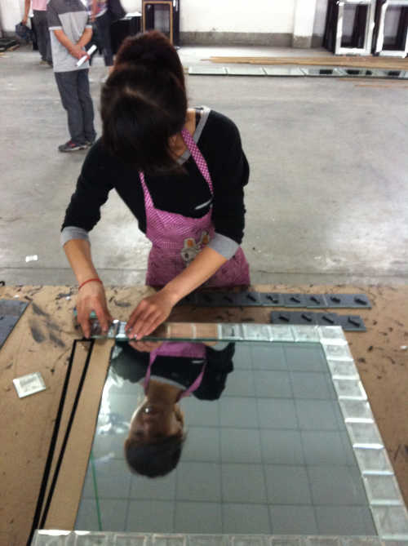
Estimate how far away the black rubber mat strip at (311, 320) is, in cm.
122.3
